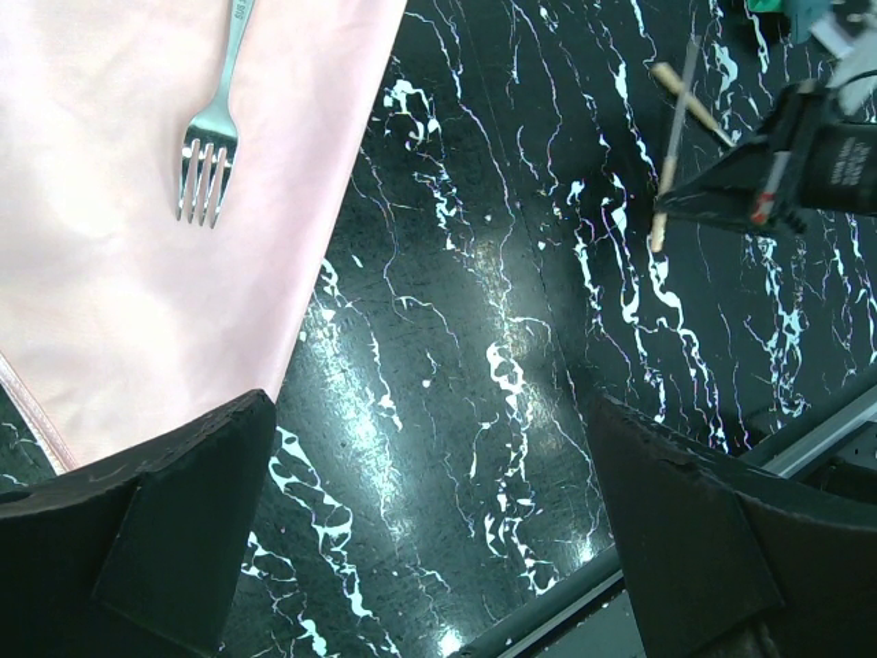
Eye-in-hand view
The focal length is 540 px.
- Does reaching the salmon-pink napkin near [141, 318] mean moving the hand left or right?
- left
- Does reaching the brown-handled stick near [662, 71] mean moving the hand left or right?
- right
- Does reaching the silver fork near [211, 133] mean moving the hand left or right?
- left
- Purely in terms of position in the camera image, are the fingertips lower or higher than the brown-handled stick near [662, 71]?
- lower
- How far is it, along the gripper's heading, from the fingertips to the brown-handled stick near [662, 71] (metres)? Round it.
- 0.37 m
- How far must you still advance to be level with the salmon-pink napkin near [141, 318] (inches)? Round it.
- 5 in
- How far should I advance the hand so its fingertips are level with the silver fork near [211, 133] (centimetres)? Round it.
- 19 cm
